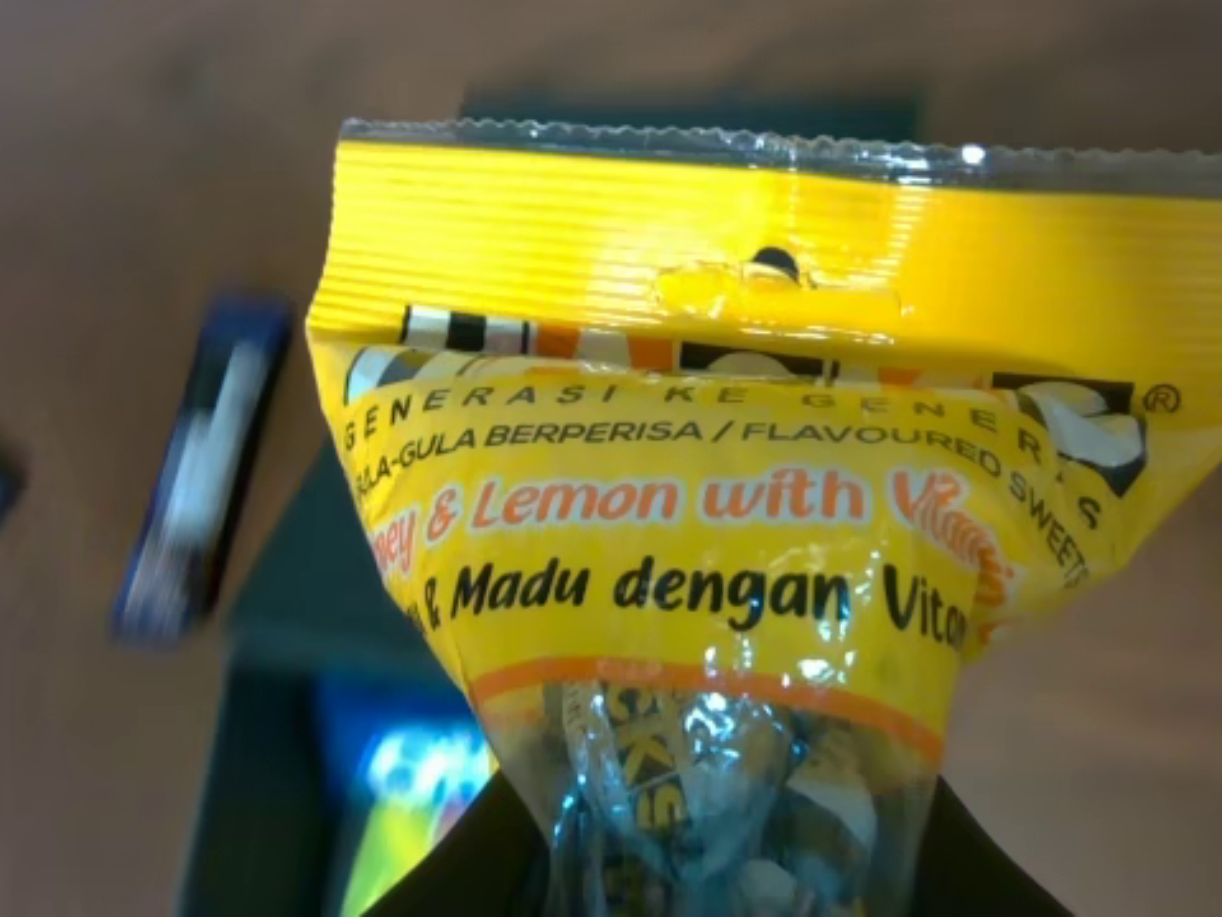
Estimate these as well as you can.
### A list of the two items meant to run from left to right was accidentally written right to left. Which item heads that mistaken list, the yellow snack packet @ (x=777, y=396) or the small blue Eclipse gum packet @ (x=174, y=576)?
the yellow snack packet

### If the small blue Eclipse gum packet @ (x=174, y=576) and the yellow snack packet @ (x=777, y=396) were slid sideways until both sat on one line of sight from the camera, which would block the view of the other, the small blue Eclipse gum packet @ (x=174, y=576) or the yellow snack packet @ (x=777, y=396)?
the yellow snack packet

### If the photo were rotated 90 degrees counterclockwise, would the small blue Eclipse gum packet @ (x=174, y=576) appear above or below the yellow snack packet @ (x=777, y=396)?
below

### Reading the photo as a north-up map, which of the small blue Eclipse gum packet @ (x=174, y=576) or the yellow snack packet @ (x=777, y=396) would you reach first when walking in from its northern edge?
the yellow snack packet

